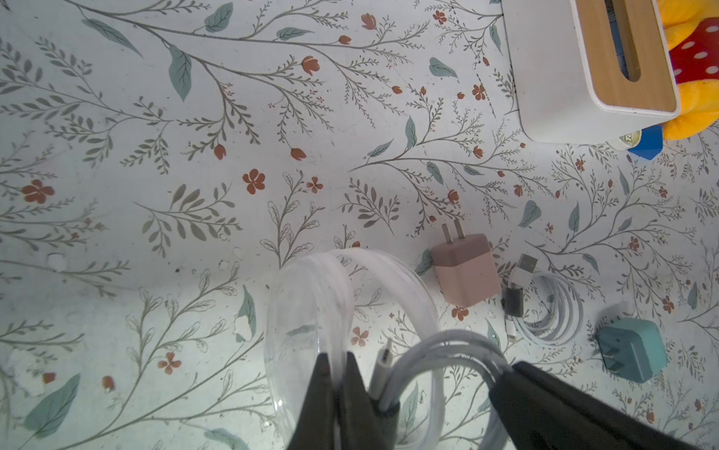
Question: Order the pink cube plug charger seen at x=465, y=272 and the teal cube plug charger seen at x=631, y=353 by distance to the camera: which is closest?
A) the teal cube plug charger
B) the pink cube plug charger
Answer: B

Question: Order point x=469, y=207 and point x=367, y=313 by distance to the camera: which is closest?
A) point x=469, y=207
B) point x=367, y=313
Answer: B

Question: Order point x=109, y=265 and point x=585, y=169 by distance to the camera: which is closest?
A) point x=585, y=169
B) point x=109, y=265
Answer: B

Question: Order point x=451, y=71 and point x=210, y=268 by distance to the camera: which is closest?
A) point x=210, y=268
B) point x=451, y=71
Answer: A

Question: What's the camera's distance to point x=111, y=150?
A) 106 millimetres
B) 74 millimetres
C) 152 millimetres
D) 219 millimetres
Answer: C

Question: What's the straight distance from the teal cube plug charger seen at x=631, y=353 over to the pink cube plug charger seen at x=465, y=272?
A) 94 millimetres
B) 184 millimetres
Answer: B

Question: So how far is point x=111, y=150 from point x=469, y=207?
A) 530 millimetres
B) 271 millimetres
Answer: B

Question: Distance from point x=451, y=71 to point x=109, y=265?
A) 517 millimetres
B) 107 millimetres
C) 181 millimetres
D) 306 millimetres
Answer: D

